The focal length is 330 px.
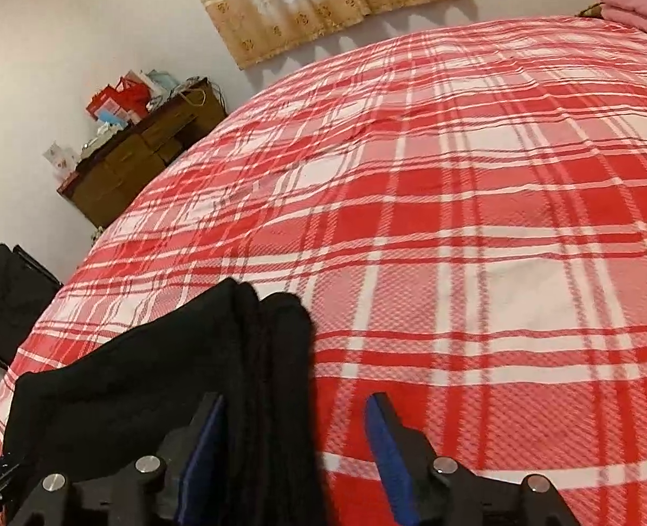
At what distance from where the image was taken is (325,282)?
0.531 ft

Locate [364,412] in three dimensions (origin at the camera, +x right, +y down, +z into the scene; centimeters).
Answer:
(1.5, 5.0, 10.5)

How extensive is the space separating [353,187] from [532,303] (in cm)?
14.3

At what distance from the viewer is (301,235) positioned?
203 mm

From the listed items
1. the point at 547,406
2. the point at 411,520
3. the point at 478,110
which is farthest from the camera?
the point at 478,110

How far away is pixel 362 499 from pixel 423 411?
35 millimetres

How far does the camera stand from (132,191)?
1472 mm

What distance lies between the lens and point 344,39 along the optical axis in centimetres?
162.3

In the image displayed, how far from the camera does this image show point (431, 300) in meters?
0.130

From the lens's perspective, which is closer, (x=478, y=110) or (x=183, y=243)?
(x=478, y=110)

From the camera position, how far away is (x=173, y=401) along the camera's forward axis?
13.9cm

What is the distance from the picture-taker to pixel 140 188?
1.509 meters

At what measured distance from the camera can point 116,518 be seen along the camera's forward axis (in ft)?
0.141

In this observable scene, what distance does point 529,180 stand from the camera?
0.156 metres

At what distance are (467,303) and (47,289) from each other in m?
1.813

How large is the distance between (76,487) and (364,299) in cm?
12.9

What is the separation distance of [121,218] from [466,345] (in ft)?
1.697

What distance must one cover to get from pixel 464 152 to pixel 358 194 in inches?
3.12

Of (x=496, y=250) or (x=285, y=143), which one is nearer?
(x=496, y=250)

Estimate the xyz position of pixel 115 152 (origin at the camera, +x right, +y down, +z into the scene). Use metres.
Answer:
(-1.020, -0.601, 1.386)

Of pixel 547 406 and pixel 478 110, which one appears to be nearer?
pixel 547 406

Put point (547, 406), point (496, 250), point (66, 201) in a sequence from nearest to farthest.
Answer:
point (547, 406) < point (496, 250) < point (66, 201)

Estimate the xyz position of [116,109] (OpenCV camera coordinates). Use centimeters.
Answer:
(-123.0, -101.1, 161.5)
